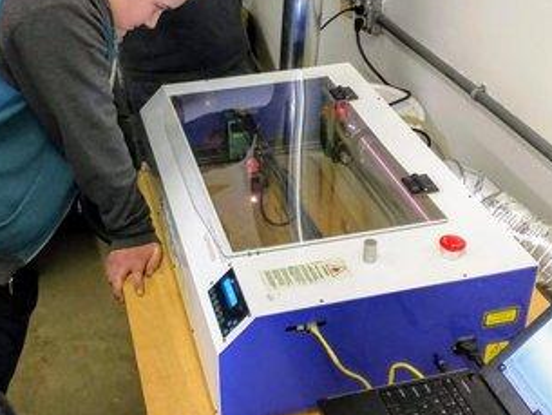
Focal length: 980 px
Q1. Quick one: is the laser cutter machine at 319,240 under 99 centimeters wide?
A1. Yes.

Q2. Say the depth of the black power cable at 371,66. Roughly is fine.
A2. About 278 centimeters.

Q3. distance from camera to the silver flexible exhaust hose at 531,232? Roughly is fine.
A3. About 193 centimeters.

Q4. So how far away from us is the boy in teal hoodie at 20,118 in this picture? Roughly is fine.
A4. About 188 centimeters.

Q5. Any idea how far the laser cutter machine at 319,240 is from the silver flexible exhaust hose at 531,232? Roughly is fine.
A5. About 51 centimeters.

